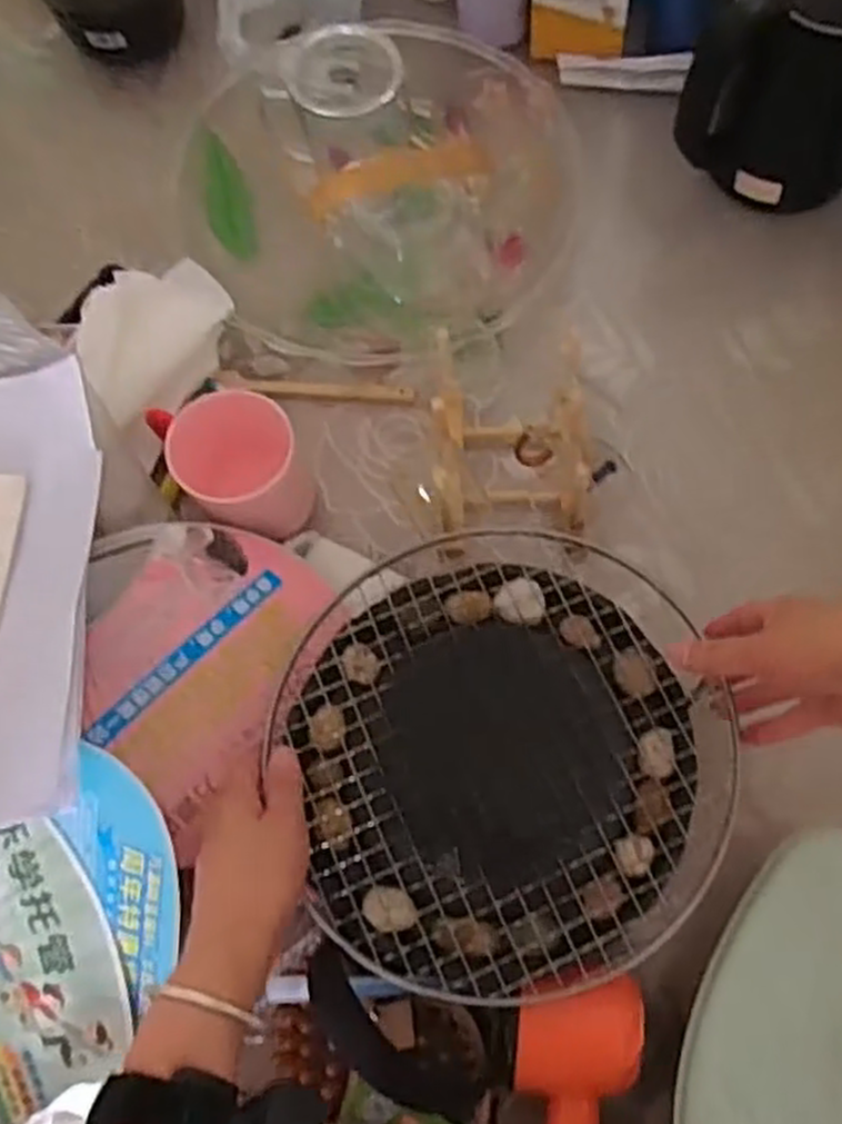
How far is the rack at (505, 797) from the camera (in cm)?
51.8
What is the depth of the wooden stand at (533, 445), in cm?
62.6
